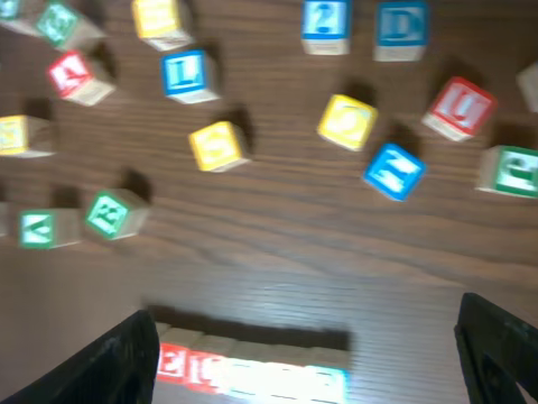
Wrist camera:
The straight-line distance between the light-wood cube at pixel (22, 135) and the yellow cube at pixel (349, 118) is 26.3 cm.
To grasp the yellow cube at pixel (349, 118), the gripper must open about 3.3 cm.
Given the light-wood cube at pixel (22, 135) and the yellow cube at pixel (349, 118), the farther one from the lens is the light-wood cube.
